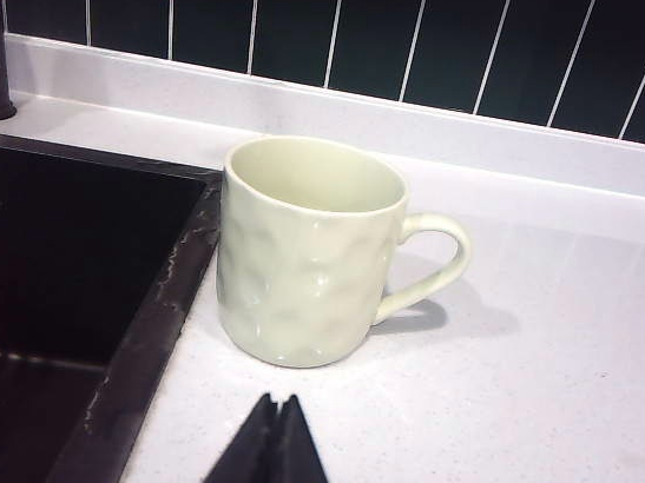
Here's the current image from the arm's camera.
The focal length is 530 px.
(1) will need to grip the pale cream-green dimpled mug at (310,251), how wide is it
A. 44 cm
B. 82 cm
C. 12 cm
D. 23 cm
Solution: C
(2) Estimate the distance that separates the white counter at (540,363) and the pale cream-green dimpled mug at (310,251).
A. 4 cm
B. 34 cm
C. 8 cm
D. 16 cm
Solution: D
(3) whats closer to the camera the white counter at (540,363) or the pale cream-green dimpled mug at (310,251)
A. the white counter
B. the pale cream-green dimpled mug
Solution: B
